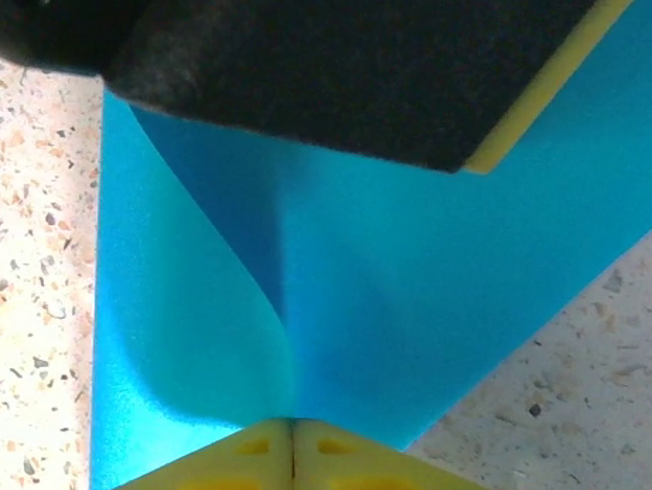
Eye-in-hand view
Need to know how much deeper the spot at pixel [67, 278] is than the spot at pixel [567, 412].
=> 20 mm
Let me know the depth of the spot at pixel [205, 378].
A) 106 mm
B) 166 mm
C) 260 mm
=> A) 106 mm
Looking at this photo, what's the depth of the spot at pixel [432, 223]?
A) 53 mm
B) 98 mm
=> B) 98 mm
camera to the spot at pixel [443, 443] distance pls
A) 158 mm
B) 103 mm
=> B) 103 mm
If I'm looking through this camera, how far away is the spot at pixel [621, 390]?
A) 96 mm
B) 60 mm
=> A) 96 mm
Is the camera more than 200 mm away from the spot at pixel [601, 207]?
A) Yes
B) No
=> B) No
